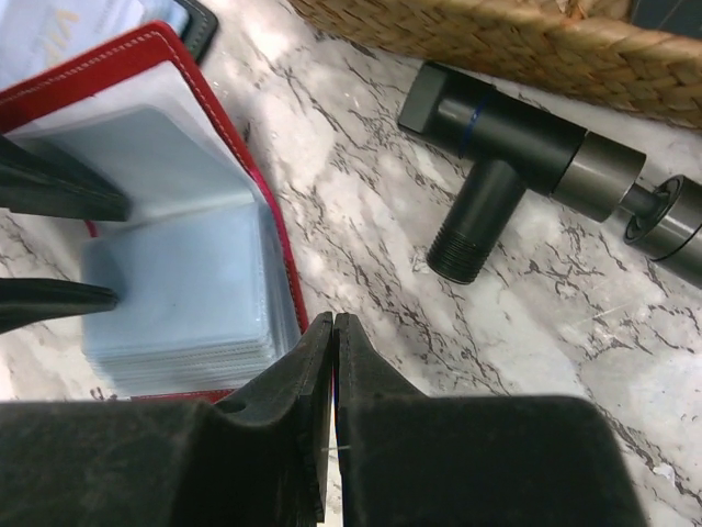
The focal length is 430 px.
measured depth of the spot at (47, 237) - 8.8 inches
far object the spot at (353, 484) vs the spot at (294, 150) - The spot at (294, 150)
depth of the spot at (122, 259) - 7.6 inches
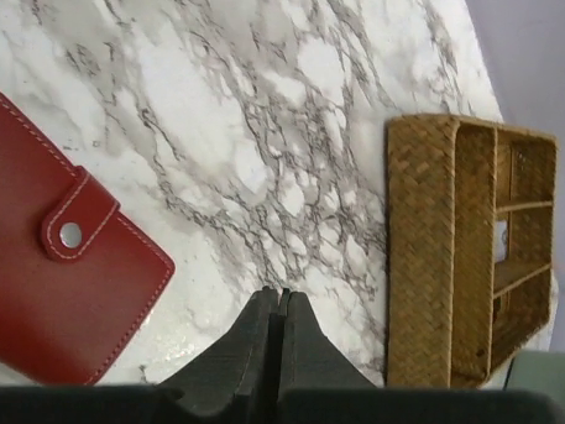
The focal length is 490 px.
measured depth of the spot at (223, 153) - 11.2 inches
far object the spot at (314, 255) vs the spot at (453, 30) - The spot at (453, 30)
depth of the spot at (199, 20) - 10.6 inches
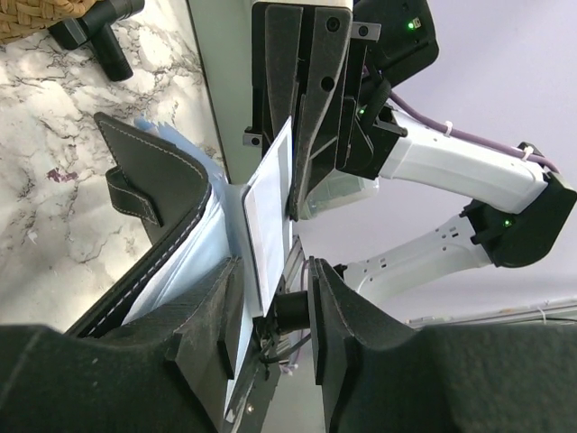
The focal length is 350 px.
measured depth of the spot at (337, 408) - 3.1 inches
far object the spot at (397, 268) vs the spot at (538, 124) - The spot at (538, 124)
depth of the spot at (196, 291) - 4.0 inches
